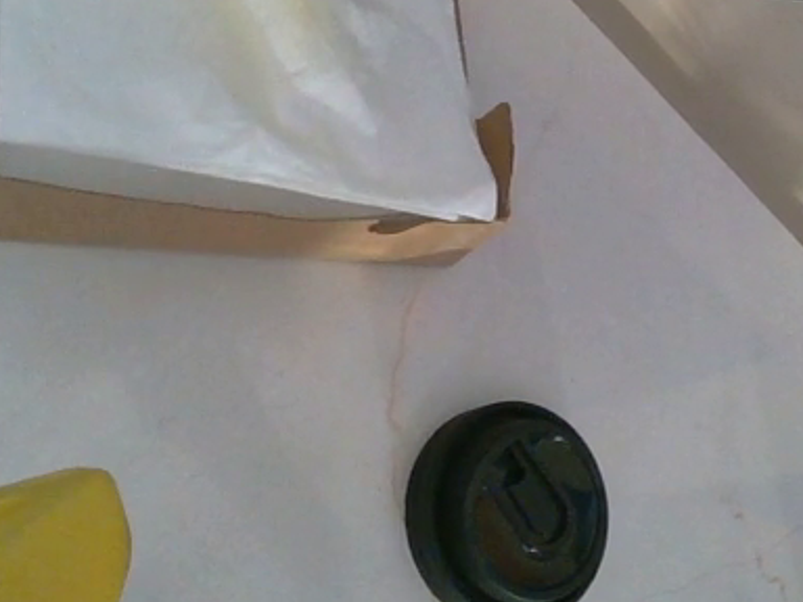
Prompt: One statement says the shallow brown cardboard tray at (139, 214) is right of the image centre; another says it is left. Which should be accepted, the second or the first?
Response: the second

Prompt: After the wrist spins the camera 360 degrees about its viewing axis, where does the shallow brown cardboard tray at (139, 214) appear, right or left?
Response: left

